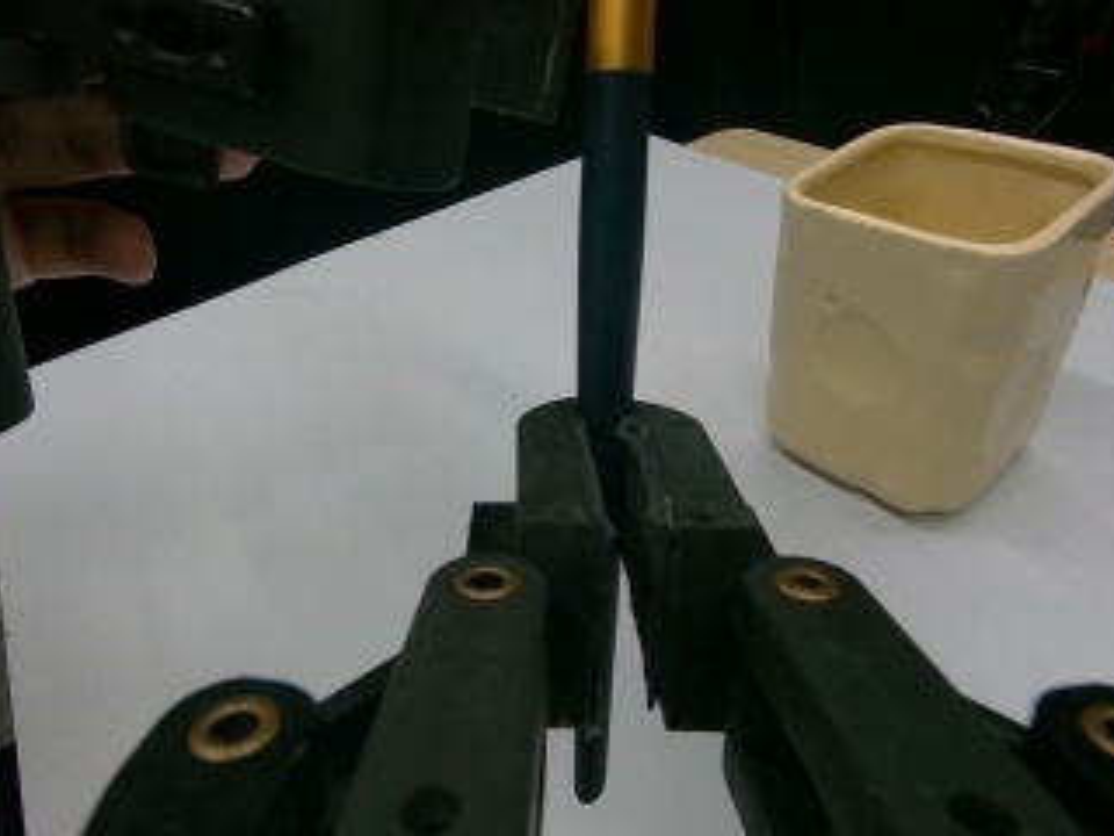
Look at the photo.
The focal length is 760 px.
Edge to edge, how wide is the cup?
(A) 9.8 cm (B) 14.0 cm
A
